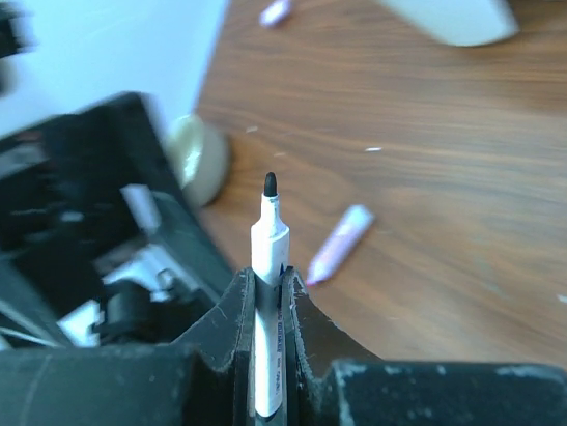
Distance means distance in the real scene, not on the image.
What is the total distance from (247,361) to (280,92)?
20.68 inches

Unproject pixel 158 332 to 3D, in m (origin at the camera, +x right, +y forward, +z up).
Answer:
(-0.163, 0.518, -0.154)

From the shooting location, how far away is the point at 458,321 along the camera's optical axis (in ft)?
1.028

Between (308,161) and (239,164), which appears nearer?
(308,161)

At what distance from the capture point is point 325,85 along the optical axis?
0.491m

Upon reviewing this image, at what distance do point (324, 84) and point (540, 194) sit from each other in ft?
0.919

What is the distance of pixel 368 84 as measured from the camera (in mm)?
438

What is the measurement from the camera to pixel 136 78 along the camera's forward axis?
28.34 inches

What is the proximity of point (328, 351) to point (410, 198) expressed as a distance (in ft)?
1.033

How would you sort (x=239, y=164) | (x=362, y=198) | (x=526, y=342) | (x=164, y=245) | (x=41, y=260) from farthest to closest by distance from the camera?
(x=239, y=164)
(x=362, y=198)
(x=526, y=342)
(x=164, y=245)
(x=41, y=260)

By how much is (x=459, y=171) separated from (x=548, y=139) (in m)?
0.066

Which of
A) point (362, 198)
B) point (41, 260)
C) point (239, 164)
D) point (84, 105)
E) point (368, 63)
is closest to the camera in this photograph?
point (41, 260)

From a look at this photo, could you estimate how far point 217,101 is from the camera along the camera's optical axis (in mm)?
701

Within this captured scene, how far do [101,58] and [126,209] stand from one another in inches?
22.01

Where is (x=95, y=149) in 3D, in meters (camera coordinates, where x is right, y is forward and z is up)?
(-0.099, 0.213, 0.033)

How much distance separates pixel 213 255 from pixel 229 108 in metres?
0.493

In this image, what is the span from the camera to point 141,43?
0.709 metres

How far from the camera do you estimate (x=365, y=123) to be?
1.413 ft

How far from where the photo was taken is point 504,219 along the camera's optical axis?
304 millimetres

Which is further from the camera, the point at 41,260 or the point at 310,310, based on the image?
the point at 41,260

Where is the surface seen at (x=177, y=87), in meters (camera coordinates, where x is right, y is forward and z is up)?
(-0.198, 0.764, 0.234)

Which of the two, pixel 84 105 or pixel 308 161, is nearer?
pixel 308 161

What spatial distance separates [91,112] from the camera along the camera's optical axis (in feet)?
0.684
